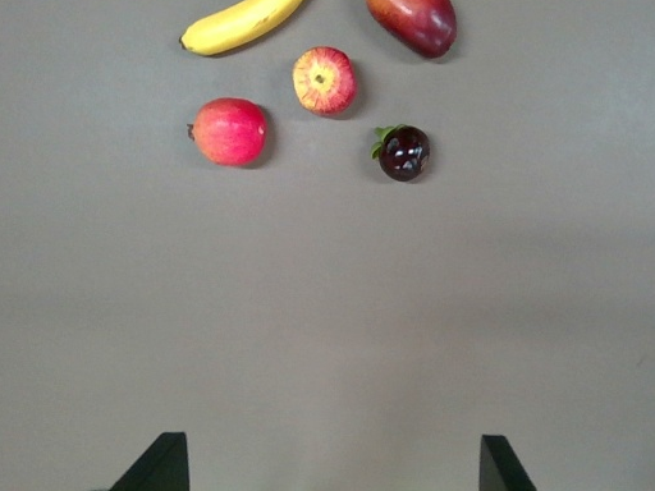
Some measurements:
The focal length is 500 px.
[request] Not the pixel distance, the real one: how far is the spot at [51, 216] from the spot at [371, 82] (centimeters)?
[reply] about 43.9cm
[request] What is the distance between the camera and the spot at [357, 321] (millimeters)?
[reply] about 637mm
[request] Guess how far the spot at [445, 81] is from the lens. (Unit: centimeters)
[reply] about 57.3cm
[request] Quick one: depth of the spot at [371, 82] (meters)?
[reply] about 0.584m
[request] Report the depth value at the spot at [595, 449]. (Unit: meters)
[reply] about 0.629m
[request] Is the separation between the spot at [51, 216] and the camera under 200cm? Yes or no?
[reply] yes
